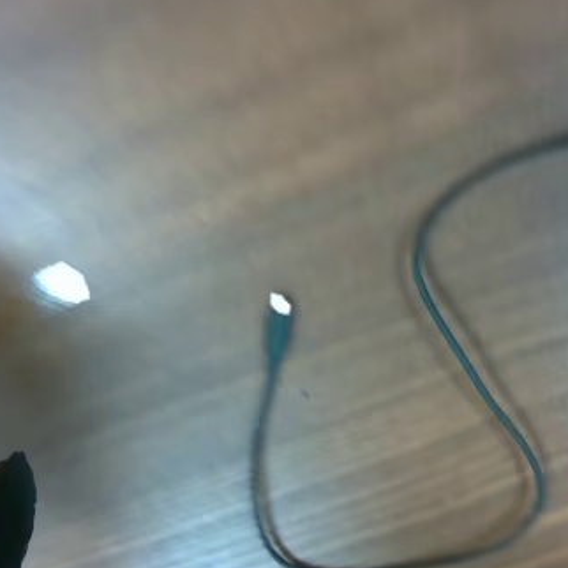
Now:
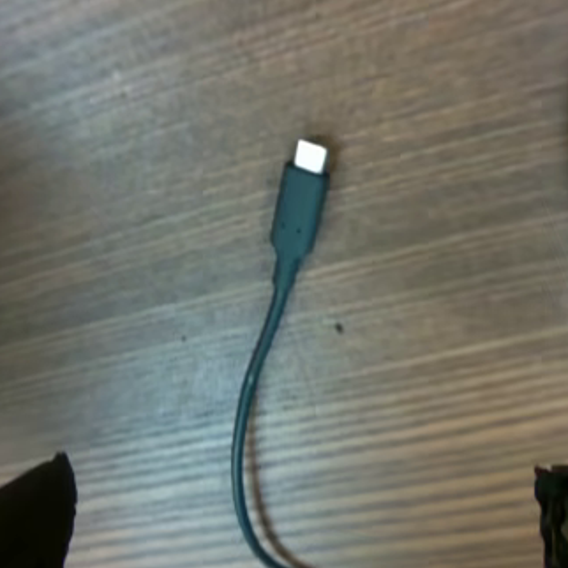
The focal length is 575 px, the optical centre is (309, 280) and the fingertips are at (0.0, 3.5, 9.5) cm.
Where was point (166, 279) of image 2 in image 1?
[206, 376]
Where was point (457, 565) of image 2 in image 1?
[395, 546]
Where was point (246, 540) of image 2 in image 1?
[263, 547]
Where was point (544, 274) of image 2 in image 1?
[404, 354]
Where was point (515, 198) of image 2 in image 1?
[383, 316]
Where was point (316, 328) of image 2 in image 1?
[292, 396]
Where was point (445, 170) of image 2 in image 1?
[346, 306]
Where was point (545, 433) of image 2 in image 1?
[428, 445]
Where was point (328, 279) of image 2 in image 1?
[296, 367]
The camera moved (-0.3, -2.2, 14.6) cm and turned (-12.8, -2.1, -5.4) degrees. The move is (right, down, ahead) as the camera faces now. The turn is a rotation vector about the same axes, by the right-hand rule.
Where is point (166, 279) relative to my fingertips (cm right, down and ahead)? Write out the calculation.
Same point in image 1: (206, 376)
Lens distortion: small
Without the rotation = (206, 376) rotated by (12.8, 2.1, 5.4) degrees = (226, 238)
Shift in x = 226 - 166 = 60 px
Pixels from centre = 226 - 309 = -83 px
Depth = (focal length × move right - pixels from centre × move ahead) / shift = (575 × (-0.3) - (-83) × 14.6) / 60 = (-172.5 - (-1211.8)) / 60 = 1039.3 / 60 = 17.3 cm
Right of the camera = (x - centre x) × depth / focal length = (166 - 309) × 17.3 / 575 = -4.3 cm
Down from the camera = (y - centre y) × depth / focal length = (279 - 280) × 17.3 / 575 = 0.0 cm
From the fingertips = (right, down, depth) - fingertips = (-4.3, 0.0, 17.3) - (0.0, 3.5, 9.5) = (-4.3, -3.5, 7.8) cm
Between the fingers? no
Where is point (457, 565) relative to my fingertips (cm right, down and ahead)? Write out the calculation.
Same point in image 1: (395, 546)
Lens distortion: small
Without the rotation = (395, 546) rotated by (12.8, 2.1, 5.4) degrees = (392, 411)
Shift in y = 411 - 565 = -154 px
Pixels from centre = 411 - 280 = 131 px
Depth = (focal length × move down - pixels from centre × move ahead) / shift = (575 × (-2.2) - 131 × 14.6) / (-154) = (-1265 - 1912.6) / (-154) = -3177.6 / (-154) = 20.6 cm
Right of the camera = (x - centre x) × depth / focal length = (457 - 309) × 20.6 / 575 = 5.3 cm
Down from the camera = (y - centre y) × depth / focal length = (565 - 280) × 20.6 / 575 = 10.2 cm
From the fingertips = (right, down, depth) - fingertips = (5.3, 10.2, 20.6) - (0.0, 3.5, 9.5) = (5.3, 6.7, 11.1) cm
Between the fingers? no
